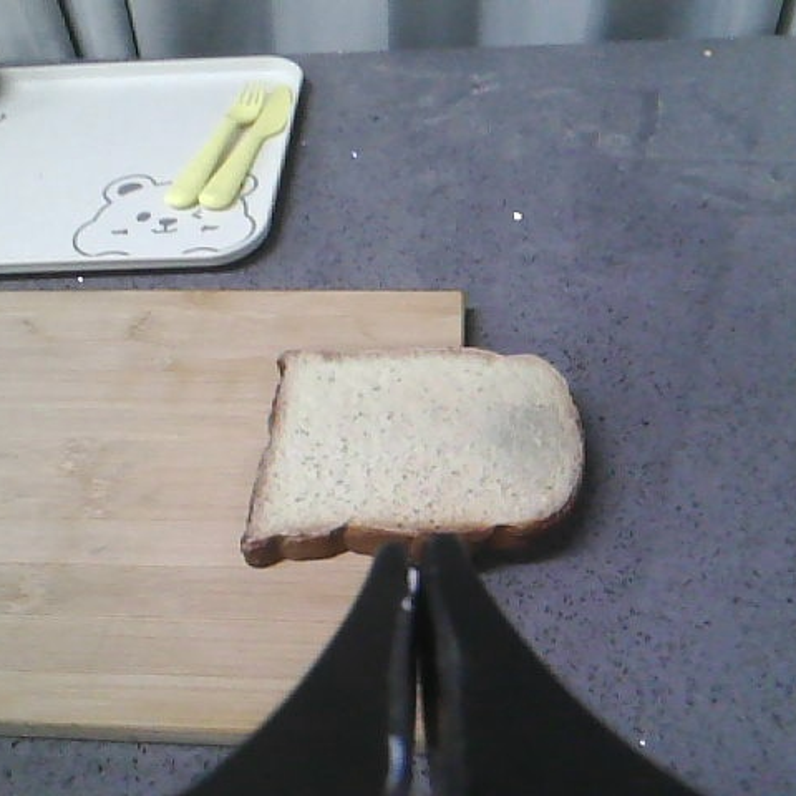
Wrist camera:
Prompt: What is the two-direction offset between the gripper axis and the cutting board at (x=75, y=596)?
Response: left by 137 millimetres and down by 124 millimetres

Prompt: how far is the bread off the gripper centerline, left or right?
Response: left by 5 millimetres

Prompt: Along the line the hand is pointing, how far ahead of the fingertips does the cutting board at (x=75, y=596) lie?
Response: 176 millimetres

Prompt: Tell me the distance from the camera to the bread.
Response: 350 millimetres

